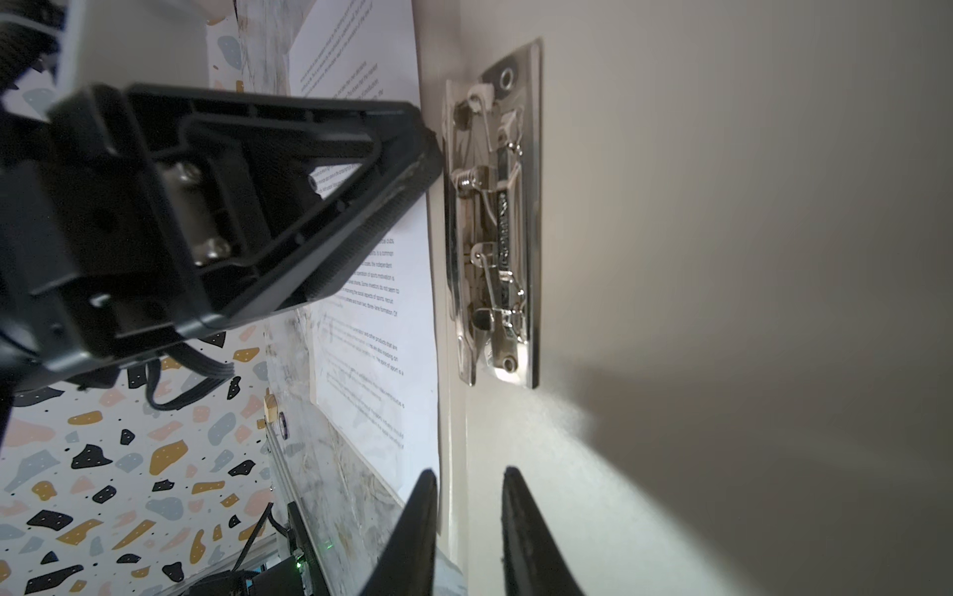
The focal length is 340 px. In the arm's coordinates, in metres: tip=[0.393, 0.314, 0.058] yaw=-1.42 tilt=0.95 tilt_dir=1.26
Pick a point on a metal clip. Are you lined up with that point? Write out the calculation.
Metal clip: pixel (491, 108)
Where the gripper would land, going straight down: (542, 445)
Gap right in the picture ≈ -0.015 m
Gap up in the picture ≈ 0.105 m
Picture right, in the arm's axes = (cos(yaw), sin(yaw)) = (cos(-1.42), sin(-1.42)) = (0.150, -0.989)
Picture up, in the arm's axes = (-sin(yaw), cos(yaw)) = (0.989, 0.150)
Move = gap right * picture right + gap up * picture up = -0.015 * (0.150, -0.989) + 0.105 * (0.989, 0.150) = (0.102, 0.031) m
Goal = tip + move = (0.393, 0.314) + (0.102, 0.031) = (0.495, 0.345) m
Length of the move = sqrt(0.102^2 + 0.031^2) = 0.107 m
Lined up (within 0.02 m)? 0.107 >= 0.02, so no
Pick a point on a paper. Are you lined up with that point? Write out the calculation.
Paper: pixel (352, 56)
Where the gripper would land, going straight down: (542, 445)
Gap right in the picture ≈ -0.125 m
Gap up in the picture ≈ 0.166 m
Picture right, in the arm's axes = (cos(yaw), sin(yaw)) = (cos(-1.42), sin(-1.42)) = (0.150, -0.989)
Picture up, in the arm's axes = (-sin(yaw), cos(yaw)) = (0.989, 0.150)
Move = gap right * picture right + gap up * picture up = -0.125 * (0.150, -0.989) + 0.166 * (0.989, 0.150) = (0.145, 0.149) m
Goal = tip + move = (0.393, 0.314) + (0.145, 0.149) = (0.538, 0.463) m
Length of the move = sqrt(0.145^2 + 0.149^2) = 0.208 m
Lined up (within 0.02 m)? 0.208 >= 0.02, so no
